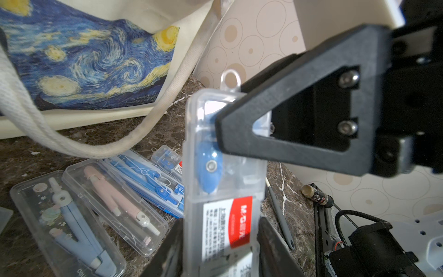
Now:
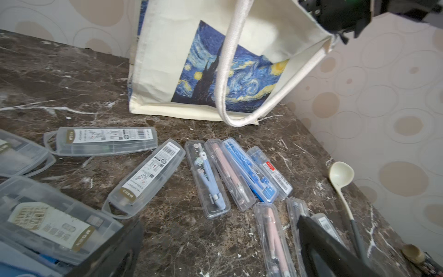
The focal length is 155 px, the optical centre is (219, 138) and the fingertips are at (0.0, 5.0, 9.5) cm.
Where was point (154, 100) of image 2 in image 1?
out of view
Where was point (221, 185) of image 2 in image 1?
[105, 235]
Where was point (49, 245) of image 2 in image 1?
out of view
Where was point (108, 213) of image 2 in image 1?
out of view
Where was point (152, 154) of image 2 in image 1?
out of view
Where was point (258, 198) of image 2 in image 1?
[173, 217]
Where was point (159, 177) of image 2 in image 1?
out of view
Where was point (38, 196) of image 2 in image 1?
out of view
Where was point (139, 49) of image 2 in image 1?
out of view
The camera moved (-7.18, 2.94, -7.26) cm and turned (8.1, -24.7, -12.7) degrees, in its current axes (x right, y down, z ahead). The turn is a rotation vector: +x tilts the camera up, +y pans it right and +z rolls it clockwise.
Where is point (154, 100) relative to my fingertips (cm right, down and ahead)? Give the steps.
Match in image 1: out of view, so can't triangulate
Estimated depth ≈ 28.5 cm
Right of the camera ≈ -12.0 cm
Down from the camera ≈ -6.6 cm
From the fingertips = (right, down, depth) - fingertips = (-12.0, -6.6, 28.5) - (0.0, 5.0, 9.5) = (-12.0, -11.6, 19.0) cm
Is that point where the fingertips would close? no
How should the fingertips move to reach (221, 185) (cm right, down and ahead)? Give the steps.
Match in image 1: (105, 235)
Lens distortion: small
With the camera's turn undone = (105, 235) rotated by (-8.1, 24.7, 12.7) degrees = (165, 225)
Disparity in x = 165 - 221 = -56 px
Pixels from centre = 165 - 219 = -54 px
Depth = (focal length · move right - pixels from centre · move ahead) / disparity = (155 · (-7.18) - (-54) · (-7.26)) / (-56) = (-1112.9 - 392.04) / (-56) = -1504.94 / (-56) = 26.9 cm
Right of the camera ≈ 0.3 cm
Down from the camera ≈ 7.6 cm
From the fingertips = (right, down, depth) - fingertips = (0.3, 7.6, 26.9) - (0.0, 5.0, 9.5) = (0.3, 2.6, 17.4) cm
Is that point where the fingertips would close? no
